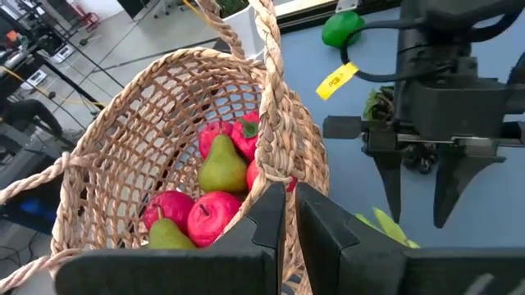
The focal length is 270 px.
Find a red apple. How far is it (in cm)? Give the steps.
Location: (219, 127)
Endpoints: (199, 148), (227, 122)
Apparent size = sqrt((227 - 199)**2 + (148 - 122)**2) = 38 px
True size ~ 6.4 cm
Distance from the camera = focal length * true size / apparent size = 270 * 6.4 / 38 = 45.5 cm
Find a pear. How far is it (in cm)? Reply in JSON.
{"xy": [223, 168], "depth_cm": 38.5}
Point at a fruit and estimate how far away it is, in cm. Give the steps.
Location: (216, 208)
Endpoints: (192, 240), (227, 192)
Apparent size = sqrt((227 - 192)**2 + (240 - 192)**2) = 59 px
True size ~ 7.5 cm
Distance from the camera = focal length * true size / apparent size = 270 * 7.5 / 59 = 34.3 cm
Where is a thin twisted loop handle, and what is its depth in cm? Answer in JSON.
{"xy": [235, 49], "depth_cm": 23.4}
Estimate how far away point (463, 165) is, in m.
0.222
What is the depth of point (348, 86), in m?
0.496
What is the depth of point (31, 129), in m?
2.479
